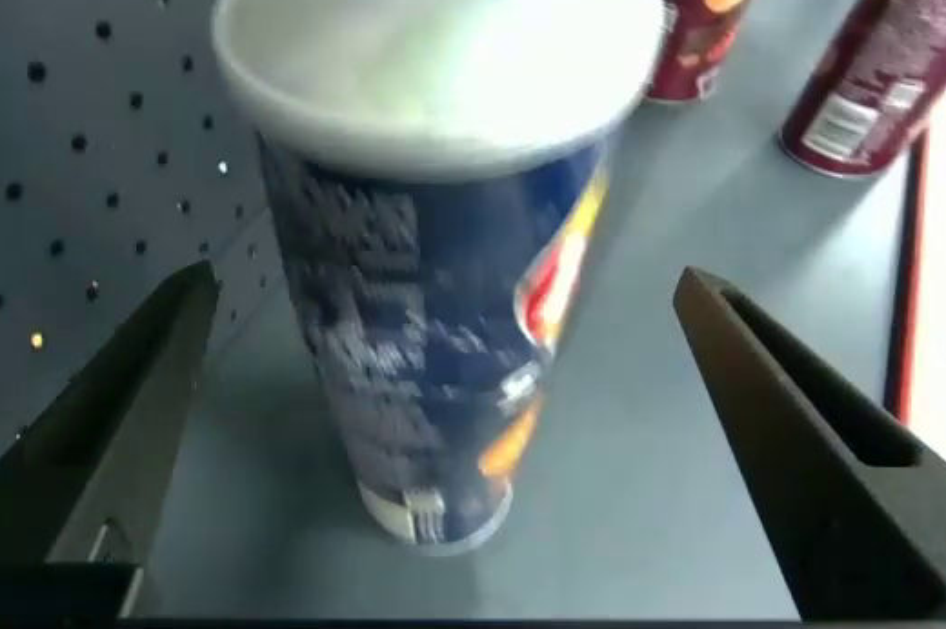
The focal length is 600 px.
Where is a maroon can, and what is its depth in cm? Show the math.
Location: (912, 28)
Endpoints: (839, 35), (940, 96)
Size in the image = √((940 - 839)² + (96 - 35)²) = 118 px
Physical size ≈ 6.1 cm
Depth = focal length × physical size / size in the image = 600 × 6.1 / 118 = 31.0 cm
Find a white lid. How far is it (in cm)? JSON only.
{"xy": [415, 75], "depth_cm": 8.8}
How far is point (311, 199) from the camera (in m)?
0.102
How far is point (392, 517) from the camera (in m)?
0.220
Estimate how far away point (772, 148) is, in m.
0.379
